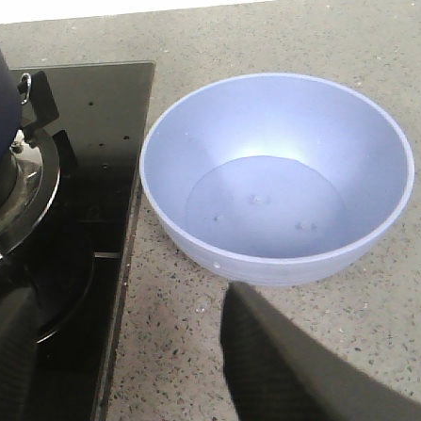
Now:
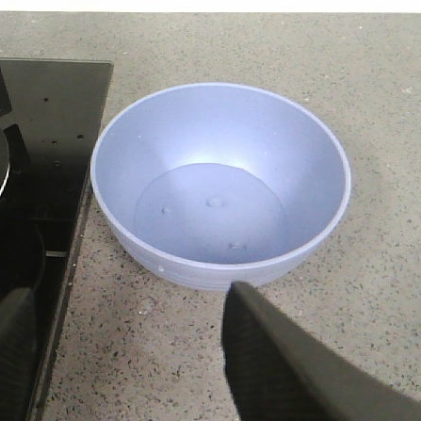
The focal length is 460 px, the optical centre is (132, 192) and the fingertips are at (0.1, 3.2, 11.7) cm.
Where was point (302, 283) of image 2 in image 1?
[366, 274]
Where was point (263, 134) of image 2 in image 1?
[315, 122]
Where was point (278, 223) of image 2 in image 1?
[336, 214]
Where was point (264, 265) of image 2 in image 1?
[323, 257]
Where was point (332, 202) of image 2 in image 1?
[394, 189]
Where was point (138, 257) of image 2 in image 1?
[192, 254]
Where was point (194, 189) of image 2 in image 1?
[246, 184]
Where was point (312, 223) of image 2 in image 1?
[373, 213]
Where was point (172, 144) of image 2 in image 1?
[221, 139]
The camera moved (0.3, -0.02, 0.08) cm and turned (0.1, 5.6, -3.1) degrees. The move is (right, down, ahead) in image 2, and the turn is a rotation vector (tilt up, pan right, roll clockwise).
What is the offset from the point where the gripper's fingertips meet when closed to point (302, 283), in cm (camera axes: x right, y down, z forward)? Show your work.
Match in image 1: (366, 274)
Lens distortion: small
Without the rotation = (366, 274) rotated by (-0.1, -5.6, 3.1) degrees = (308, 282)
Disparity in x = 308 − 302 = 6 px, too small to triangulate
Estimated depth ≈ 29.7 cm
Right of the camera = (x − centre x) × depth / focal length = (302 − 132) × 29.7 / 460 = 11.0 cm
Down from the camera = (y − centre y) × depth / focal length = (283 − 192) × 29.7 / 460 = 5.9 cm
From the fingertips = (right, down, depth) − fingertips = (11.0, 5.9, 29.7) − (0.1, 3.2, 11.7) = (10.9, 2.7, 18.0) cm
Between the fingers? no
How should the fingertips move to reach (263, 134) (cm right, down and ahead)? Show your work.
Match in image 1: (315, 122)
Lens distortion: small
Without the rotation = (315, 122) rotated by (-0.1, -5.6, 3.1) degrees = (268, 134)
Disparity in x = 268 − 263 = 5 px, too small to triangulate
Estimated depth ≈ 32.3 cm
Right of the camera = (x − centre x) × depth / focal length = (263 − 132) × 32.3 / 460 = 9.2 cm
Down from the camera = (y − centre y) × depth / focal length = (134 − 192) × 32.3 / 460 = -4.1 cm
From the fingertips = (right, down, depth) − fingertips = (9.2, -4.1, 32.3) − (0.1, 3.2, 11.7) = (9.1, -7.3, 20.6) cm
Between the fingers? no
